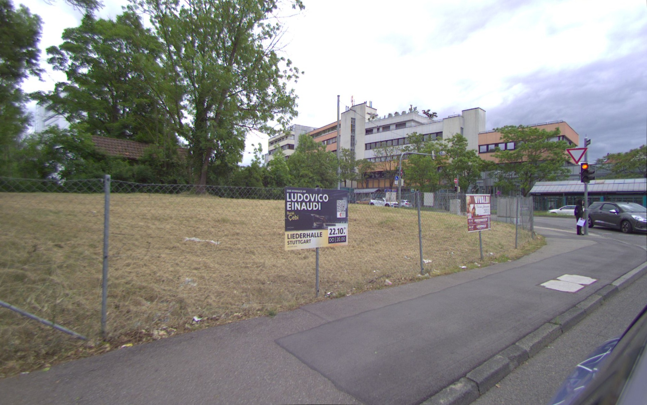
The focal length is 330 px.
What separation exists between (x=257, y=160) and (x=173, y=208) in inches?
831

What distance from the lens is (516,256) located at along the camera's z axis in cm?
846

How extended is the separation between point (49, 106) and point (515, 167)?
201 ft

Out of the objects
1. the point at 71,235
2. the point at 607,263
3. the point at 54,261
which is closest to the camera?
the point at 54,261

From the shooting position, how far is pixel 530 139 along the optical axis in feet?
161

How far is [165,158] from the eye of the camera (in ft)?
76.8

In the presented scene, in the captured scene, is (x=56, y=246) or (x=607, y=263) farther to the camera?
(x=607, y=263)

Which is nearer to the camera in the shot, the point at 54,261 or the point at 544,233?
the point at 54,261

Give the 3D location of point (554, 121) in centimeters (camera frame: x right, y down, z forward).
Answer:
(4050, -1273, 5760)

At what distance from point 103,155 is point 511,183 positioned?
177 ft

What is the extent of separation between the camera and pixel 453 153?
61.7 meters

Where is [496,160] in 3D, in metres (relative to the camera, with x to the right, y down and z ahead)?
(34.00, -7.08, 63.98)

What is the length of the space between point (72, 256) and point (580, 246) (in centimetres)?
1250

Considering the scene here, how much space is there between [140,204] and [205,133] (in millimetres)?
7449

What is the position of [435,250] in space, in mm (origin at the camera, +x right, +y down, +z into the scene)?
(2935, 1254, 8471)

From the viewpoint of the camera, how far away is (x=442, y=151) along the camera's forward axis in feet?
229

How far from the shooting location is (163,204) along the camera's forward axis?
11141 millimetres

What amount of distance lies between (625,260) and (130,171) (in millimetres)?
24233

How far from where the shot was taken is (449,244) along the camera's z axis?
9295 millimetres

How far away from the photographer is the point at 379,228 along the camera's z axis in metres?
10.6

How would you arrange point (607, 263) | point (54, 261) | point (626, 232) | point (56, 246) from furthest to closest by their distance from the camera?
1. point (626, 232)
2. point (607, 263)
3. point (56, 246)
4. point (54, 261)

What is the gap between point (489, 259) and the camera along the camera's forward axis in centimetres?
786

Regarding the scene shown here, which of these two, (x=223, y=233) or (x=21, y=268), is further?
(x=223, y=233)
